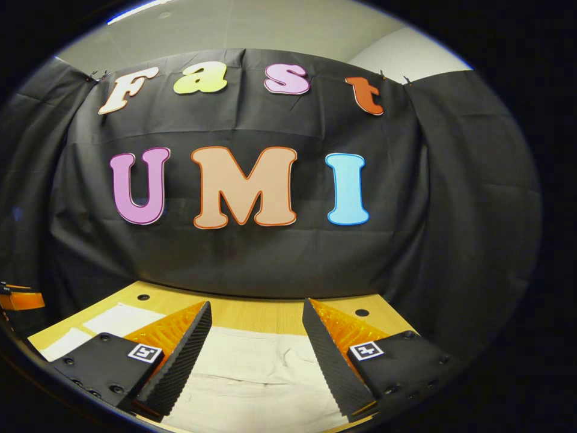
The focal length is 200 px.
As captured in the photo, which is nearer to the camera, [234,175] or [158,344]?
[158,344]

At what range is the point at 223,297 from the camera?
675 mm

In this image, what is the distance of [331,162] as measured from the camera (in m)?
0.683

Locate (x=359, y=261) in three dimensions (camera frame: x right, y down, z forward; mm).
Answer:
(282, 194, 705)

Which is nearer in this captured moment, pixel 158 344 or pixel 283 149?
pixel 158 344

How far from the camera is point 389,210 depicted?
0.730 m

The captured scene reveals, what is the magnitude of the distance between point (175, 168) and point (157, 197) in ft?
0.460

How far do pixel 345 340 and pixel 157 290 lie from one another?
817 millimetres

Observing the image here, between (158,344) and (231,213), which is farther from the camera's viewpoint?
(231,213)

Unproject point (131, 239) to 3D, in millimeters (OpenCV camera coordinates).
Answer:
(-613, 100, 575)

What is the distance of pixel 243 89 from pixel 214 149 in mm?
333

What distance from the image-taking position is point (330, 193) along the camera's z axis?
69.2 centimetres

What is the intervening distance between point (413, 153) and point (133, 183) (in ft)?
4.070

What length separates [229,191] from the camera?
24.27 inches

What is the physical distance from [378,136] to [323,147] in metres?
0.307

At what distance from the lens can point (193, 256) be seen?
0.631 metres

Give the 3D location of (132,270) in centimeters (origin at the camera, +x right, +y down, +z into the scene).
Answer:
(-68.0, 27.7, 61.7)

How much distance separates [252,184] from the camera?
24.76 inches

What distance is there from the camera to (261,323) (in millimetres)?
526

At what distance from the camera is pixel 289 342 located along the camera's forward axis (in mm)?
430

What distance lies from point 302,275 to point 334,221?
0.253m
